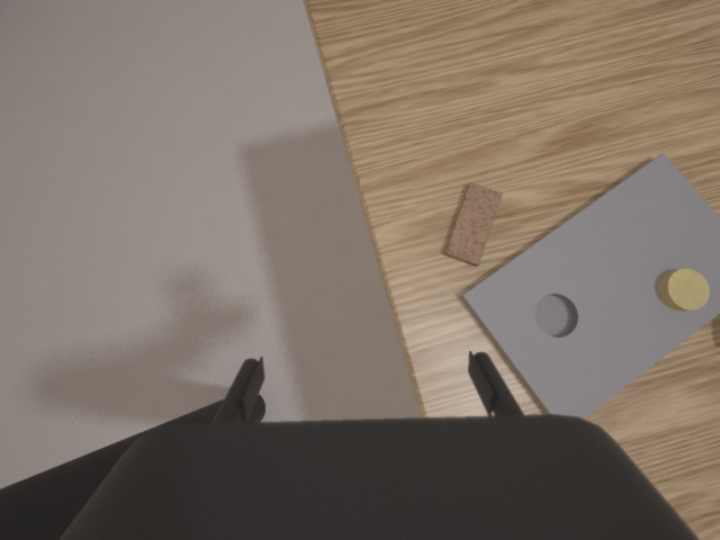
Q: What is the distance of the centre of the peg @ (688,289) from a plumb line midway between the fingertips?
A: 24.1 cm.
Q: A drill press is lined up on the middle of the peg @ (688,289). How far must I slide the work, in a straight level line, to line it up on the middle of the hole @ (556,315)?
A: 9.5 cm.
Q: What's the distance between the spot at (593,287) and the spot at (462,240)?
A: 10.2 cm.
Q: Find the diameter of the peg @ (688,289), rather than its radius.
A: 3.0 cm.
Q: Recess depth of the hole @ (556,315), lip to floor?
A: 1.0 cm.
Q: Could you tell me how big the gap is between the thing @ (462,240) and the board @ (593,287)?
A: 1.1 cm.
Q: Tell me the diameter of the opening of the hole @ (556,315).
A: 3.2 cm.
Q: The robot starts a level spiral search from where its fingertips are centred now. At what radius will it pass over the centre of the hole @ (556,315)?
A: 14.6 cm.
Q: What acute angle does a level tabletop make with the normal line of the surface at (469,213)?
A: 90 degrees.
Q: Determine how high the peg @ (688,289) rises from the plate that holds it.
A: 1.0 cm.
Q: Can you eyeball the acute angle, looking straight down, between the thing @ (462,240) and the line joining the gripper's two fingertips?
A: 68 degrees.
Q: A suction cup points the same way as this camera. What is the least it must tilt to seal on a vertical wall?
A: 80 degrees.
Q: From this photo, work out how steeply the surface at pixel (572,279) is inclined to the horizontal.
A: 0 degrees.
